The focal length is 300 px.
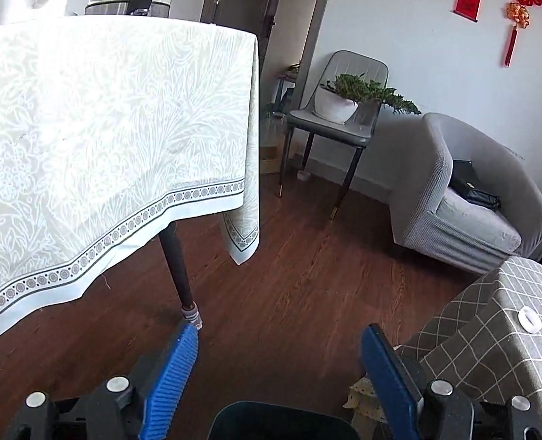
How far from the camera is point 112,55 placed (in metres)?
0.22

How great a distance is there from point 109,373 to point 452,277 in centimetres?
144.1

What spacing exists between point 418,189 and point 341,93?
550 mm

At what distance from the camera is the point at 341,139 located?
4.259 ft

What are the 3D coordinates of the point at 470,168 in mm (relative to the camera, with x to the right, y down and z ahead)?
(1042, -299, 1312)

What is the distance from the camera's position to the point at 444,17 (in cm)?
117.2

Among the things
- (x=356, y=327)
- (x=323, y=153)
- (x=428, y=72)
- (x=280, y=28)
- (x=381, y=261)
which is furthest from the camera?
(x=280, y=28)

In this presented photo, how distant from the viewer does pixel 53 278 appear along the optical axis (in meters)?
0.24

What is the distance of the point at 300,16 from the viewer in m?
2.26

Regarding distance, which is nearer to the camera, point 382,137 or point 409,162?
point 409,162

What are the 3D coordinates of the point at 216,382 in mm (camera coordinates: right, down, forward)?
(-137, 395, 649)

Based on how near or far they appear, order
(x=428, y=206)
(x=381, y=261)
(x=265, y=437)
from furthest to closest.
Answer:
(x=381, y=261) → (x=428, y=206) → (x=265, y=437)

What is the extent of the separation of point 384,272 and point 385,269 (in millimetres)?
28

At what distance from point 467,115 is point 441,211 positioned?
78.3 centimetres

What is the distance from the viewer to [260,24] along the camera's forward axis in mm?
2267

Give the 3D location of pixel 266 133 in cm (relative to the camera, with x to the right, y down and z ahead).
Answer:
(-3.9, -73.7, 247.8)

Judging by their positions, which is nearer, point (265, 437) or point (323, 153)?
point (265, 437)

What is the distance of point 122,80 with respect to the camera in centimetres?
24.6

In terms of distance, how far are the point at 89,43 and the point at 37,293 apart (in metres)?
0.25

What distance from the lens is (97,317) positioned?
2.355 feet

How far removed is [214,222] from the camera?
1.24 m

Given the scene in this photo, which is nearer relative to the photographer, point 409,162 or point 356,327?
point 356,327

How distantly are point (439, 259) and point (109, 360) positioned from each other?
1.27 meters
